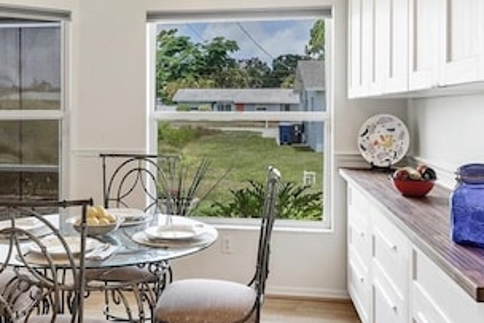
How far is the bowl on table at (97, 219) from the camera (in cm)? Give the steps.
Opposite edges: (69, 221), (119, 222)
Real size ~ 20.9 cm
Size in pixels = sqrt((119 - 69)**2 + (222 - 221)**2) = 50 px
Focal length ~ 580 px
Depth = focal length * real size / size in pixels = 580 * 20.9 / 50 = 242.4 cm
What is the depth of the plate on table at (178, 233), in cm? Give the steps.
Opposite edges: (145, 233), (204, 231)
Real size ~ 25.7 cm
Size in pixels = sqrt((204 - 145)**2 + (233 - 231)**2) = 59 px
Depth = focal length * real size / size in pixels = 580 * 25.7 / 59 = 252.6 cm
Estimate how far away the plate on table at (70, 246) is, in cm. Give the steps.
Opposite edges: (42, 245), (105, 248)
Real size ~ 24.9 cm
Size in pixels = sqrt((105 - 42)**2 + (248 - 245)**2) = 63 px
Depth = focal length * real size / size in pixels = 580 * 24.9 / 63 = 229.2 cm
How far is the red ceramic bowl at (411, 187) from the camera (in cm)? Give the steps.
Opposite edges: (392, 183), (433, 187)
Real size ~ 19.1 cm
Size in pixels = sqrt((433 - 392)**2 + (187 - 183)**2) = 41 px
Depth = focal length * real size / size in pixels = 580 * 19.1 / 41 = 270.2 cm
